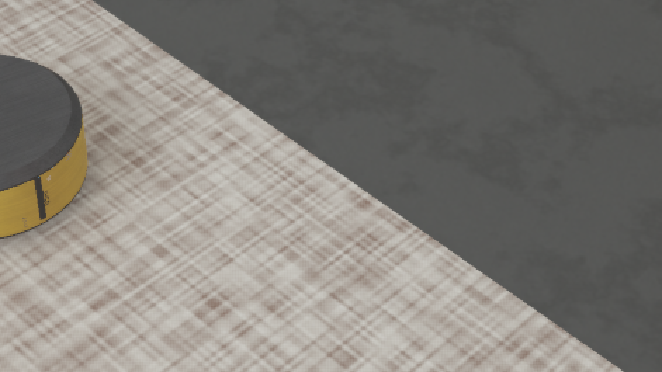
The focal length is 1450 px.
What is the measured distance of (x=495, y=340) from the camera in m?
0.567

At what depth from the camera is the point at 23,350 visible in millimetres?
557

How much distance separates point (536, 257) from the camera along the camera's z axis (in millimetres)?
600

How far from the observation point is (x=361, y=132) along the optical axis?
0.652m

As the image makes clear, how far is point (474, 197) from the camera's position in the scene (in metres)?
0.625
